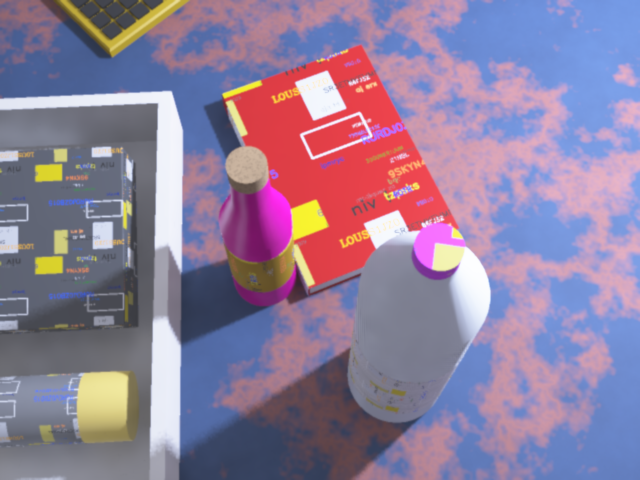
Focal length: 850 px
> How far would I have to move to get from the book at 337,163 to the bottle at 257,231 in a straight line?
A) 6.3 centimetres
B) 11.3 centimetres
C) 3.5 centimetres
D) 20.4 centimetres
D) 20.4 centimetres
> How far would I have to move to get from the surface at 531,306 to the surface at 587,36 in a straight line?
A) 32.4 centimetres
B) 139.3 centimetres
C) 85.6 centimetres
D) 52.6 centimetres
A) 32.4 centimetres
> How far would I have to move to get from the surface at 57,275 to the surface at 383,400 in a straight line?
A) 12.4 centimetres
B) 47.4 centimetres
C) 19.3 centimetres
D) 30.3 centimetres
D) 30.3 centimetres
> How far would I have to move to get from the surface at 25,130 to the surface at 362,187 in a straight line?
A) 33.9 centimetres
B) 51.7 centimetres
A) 33.9 centimetres
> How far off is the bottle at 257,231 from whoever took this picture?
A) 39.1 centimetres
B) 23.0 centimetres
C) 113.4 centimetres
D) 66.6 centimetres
D) 66.6 centimetres
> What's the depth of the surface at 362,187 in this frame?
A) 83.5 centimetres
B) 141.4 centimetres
A) 83.5 centimetres
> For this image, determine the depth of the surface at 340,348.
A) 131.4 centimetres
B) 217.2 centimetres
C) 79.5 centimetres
C) 79.5 centimetres
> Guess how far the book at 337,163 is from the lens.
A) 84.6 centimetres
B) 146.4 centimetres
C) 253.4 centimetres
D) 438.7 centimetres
A) 84.6 centimetres
